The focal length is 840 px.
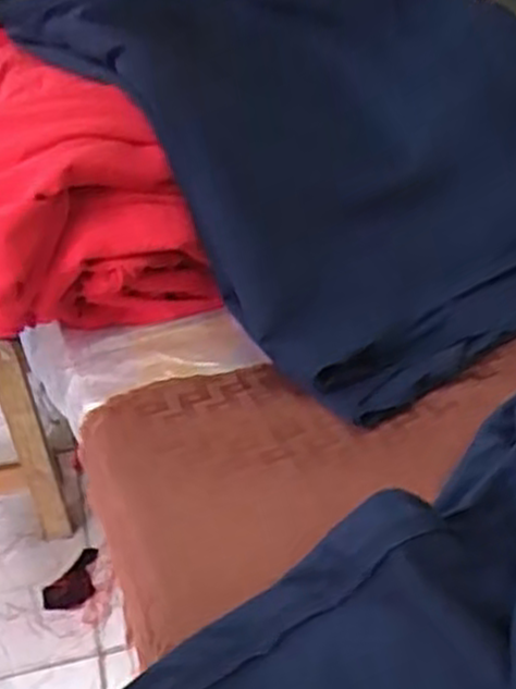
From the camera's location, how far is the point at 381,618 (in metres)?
0.34

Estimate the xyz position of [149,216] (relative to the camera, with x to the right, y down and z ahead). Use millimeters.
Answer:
(-67, -79, 540)

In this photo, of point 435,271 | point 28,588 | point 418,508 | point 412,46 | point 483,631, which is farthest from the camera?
point 28,588

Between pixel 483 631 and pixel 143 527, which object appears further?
pixel 143 527

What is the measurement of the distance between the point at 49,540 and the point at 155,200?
0.91 meters

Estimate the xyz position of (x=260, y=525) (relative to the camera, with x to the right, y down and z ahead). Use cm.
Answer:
(0.1, 9.2, 42.6)

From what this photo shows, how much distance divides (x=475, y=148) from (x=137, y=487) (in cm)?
35.5

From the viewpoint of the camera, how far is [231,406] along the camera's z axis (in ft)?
1.64

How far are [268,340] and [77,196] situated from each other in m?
0.14

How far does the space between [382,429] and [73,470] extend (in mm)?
1060

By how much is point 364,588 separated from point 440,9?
0.49m

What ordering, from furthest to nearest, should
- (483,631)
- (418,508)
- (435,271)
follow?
(435,271), (418,508), (483,631)

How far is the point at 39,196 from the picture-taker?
49.7cm

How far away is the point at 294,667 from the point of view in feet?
1.11

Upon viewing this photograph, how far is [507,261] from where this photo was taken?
595 mm

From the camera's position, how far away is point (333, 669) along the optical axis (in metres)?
0.33

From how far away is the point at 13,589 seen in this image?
1.24 m

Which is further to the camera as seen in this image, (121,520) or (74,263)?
(74,263)

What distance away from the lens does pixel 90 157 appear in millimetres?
522

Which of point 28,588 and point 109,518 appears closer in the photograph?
point 109,518

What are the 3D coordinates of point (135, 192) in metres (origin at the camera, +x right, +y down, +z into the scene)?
(-0.075, -0.093, 0.538)

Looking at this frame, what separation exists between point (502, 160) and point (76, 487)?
1031 millimetres

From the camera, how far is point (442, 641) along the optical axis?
12.67 inches
